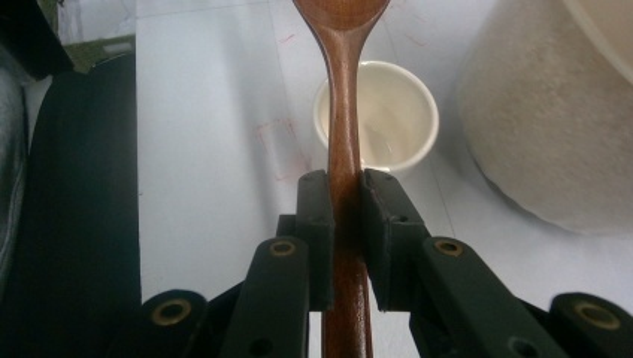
**Kindly provide the distance between the wooden spoon seen at column 342, row 96 and the rice container seen at column 545, row 118. Give it in cm. Tell me briefly.**
About 10.4 centimetres, straight-line.

**Kindly provide the distance between the spot at column 594, row 270 and the spot at column 202, row 214. Give it in cm. Tell me briefly.**
About 25.5 centimetres, straight-line.

**Kindly provide the distance between the spot at column 324, row 29 and the small white cup seen at column 378, row 124. Give it in cm. Tell me briefly.**
About 11.8 centimetres, straight-line.

**Kindly provide the distance between the spot at column 241, row 118 and the spot at column 611, row 284. Give it in cm. Tell me briefly.**
About 26.6 centimetres, straight-line.

**Kindly provide the distance between the spot at column 594, row 87 and the spot at column 411, row 218. Give it in cm. Tell me briefly.**
About 10.2 centimetres, straight-line.

**am i right that the spot at column 611, row 284 is further from camera than the rice container seen at column 545, row 118
(Y/N)**
Y

**What distance is the wooden spoon seen at column 342, row 96 from the camera at? Give it in cm. Tell me briefly.**
About 10.1 centimetres from the camera.

